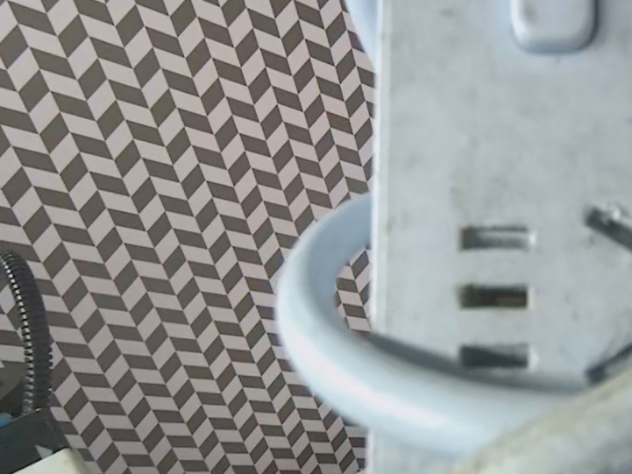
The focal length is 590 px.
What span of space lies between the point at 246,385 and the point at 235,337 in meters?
0.068

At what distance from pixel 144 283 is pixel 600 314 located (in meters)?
0.760

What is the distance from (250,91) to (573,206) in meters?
0.697

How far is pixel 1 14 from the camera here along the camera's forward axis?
68.7 centimetres

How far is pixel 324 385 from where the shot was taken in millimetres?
70

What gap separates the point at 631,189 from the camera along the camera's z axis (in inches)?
2.41

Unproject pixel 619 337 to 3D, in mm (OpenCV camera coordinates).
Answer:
(33, 11, 58)

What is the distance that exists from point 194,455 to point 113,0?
526 mm

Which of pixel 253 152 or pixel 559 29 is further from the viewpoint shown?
pixel 253 152

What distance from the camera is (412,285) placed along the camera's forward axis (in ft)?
0.221

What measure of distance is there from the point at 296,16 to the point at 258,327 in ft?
1.209

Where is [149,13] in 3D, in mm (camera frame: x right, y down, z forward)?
(-158, -217, 700)

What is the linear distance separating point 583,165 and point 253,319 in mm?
775

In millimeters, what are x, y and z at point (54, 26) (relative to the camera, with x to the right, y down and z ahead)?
(-239, -194, 695)

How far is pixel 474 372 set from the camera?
0.213ft

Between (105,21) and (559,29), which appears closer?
(559,29)

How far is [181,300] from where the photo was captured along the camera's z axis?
801 mm

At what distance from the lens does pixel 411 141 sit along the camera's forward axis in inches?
2.80

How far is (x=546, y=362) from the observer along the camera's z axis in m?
0.061

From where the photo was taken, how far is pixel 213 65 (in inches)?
28.45
